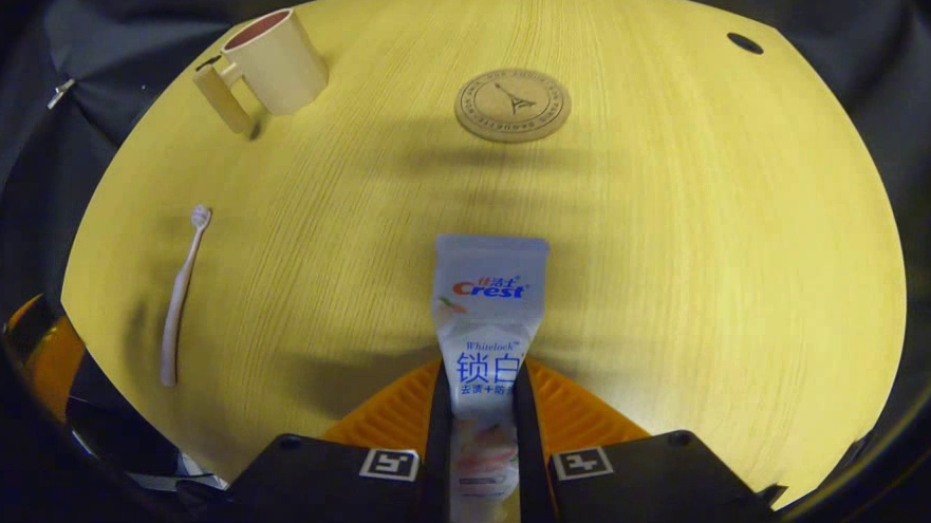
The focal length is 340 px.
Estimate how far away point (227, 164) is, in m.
0.26
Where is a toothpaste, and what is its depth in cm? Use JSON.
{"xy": [488, 325], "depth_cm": 12.0}
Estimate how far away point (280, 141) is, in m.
0.27
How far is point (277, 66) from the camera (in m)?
0.23
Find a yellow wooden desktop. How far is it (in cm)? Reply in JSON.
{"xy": [700, 250], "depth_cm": 18.4}
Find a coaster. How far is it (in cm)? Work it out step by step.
Location: (511, 105)
Endpoints: (454, 106), (570, 106)
Size in the image = 570 - 454 = 116 px
Actual size ~ 9.2 cm
Depth = focal length * actual size / size in the image = 340 * 9.2 / 116 = 27.0 cm
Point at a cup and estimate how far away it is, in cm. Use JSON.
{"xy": [272, 79], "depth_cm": 24.1}
